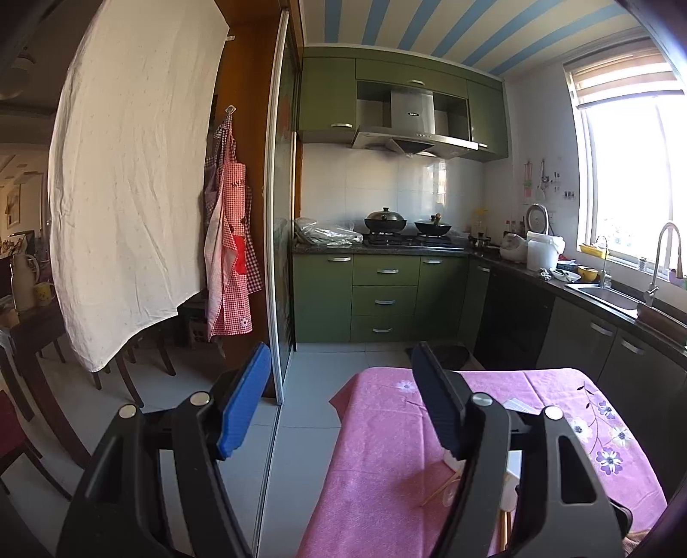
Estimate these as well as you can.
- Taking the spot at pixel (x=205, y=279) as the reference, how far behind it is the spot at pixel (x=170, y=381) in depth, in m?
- Seen from the camera, the spot at pixel (x=170, y=381) lies further off than the spot at pixel (x=205, y=279) by about 0.31 m.
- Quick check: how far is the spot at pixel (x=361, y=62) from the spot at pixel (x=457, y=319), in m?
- The spot at pixel (x=361, y=62) and the spot at pixel (x=457, y=319) sit about 2.17 m from each other.
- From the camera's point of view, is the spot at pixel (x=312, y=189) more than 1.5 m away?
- Yes
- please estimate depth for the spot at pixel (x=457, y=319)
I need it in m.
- From the lens, the spot at pixel (x=457, y=319) is about 1.93 m away.
